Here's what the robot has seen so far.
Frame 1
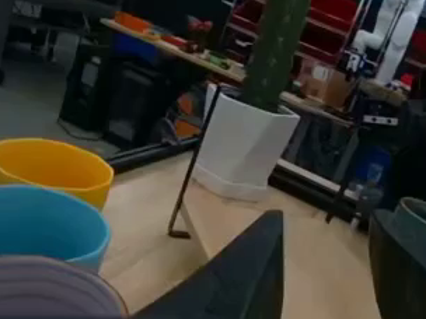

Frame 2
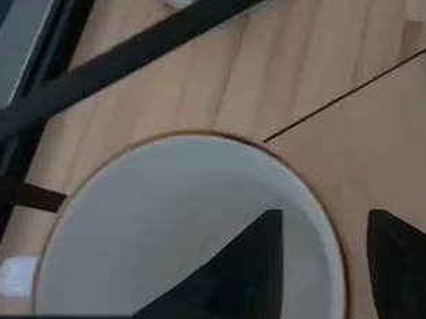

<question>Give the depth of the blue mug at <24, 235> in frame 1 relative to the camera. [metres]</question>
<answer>0.315</answer>
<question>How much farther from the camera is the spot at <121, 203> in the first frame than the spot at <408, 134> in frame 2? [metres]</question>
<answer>0.326</answer>
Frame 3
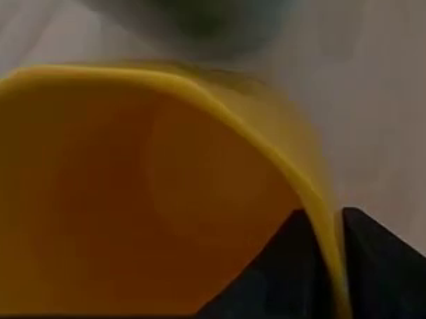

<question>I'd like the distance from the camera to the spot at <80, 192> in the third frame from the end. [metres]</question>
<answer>0.345</answer>
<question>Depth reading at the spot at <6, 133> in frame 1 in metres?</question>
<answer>2.998</answer>
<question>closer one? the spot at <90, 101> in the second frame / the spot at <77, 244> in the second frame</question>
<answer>spot at <77, 244> in the second frame</answer>
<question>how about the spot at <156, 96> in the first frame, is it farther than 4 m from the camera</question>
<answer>No.</answer>
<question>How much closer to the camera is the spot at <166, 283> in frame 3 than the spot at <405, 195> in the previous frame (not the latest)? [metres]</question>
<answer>0.071</answer>
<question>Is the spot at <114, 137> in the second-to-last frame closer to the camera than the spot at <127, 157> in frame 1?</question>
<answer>Yes.</answer>
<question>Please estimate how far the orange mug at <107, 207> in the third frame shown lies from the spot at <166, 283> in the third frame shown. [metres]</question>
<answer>0.031</answer>
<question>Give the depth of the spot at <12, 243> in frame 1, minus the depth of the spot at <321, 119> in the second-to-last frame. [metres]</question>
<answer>0.063</answer>
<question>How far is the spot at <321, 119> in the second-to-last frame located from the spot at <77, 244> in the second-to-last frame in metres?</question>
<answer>0.156</answer>
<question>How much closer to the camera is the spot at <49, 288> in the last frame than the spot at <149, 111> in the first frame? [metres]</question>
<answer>3.150</answer>
